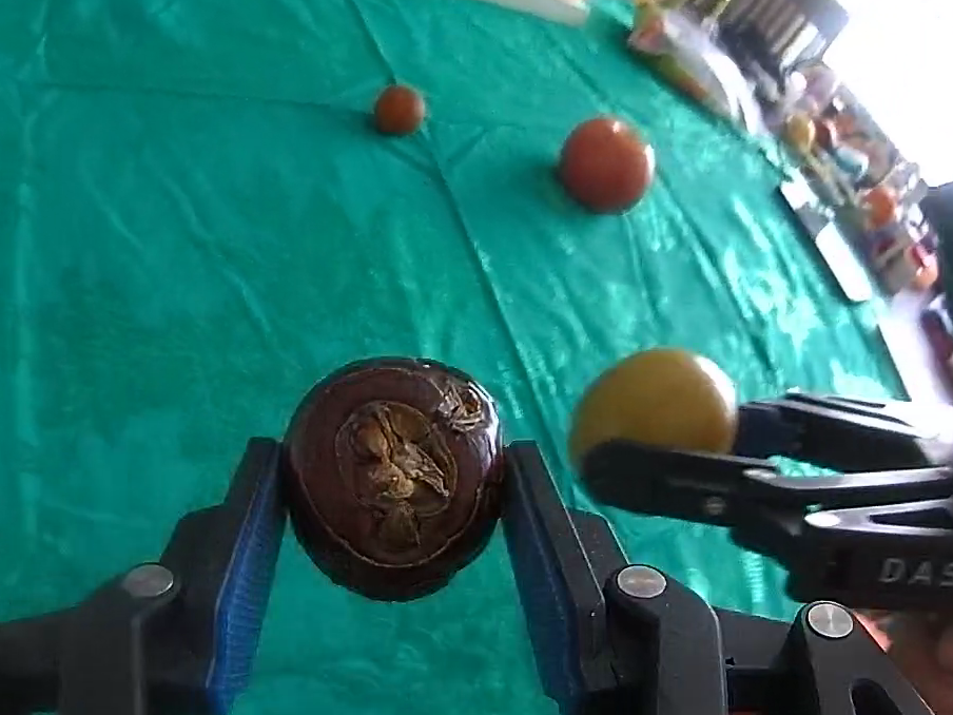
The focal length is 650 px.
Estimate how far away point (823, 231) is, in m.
0.625
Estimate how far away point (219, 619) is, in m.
0.073
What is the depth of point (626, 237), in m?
0.440
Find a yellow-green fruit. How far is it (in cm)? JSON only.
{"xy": [669, 399], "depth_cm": 17.4}
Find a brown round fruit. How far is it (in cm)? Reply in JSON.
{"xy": [605, 155], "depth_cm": 40.6}
